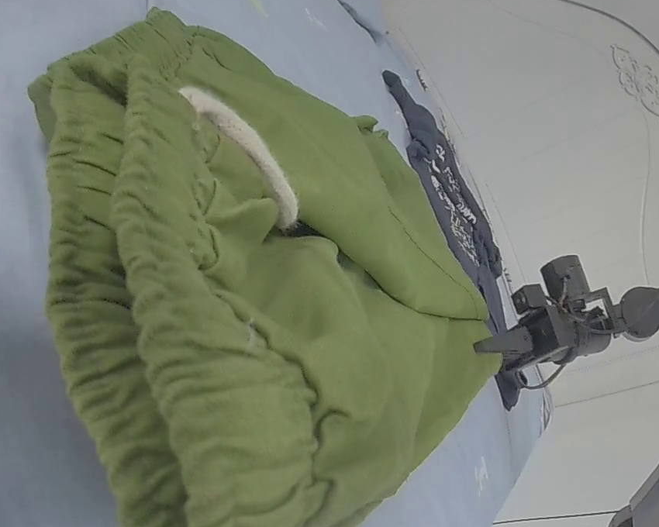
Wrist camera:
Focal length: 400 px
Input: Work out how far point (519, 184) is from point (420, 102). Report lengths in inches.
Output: 12.8 inches
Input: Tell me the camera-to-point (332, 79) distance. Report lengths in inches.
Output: 19.1 inches
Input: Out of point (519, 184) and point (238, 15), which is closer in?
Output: Point (238, 15)
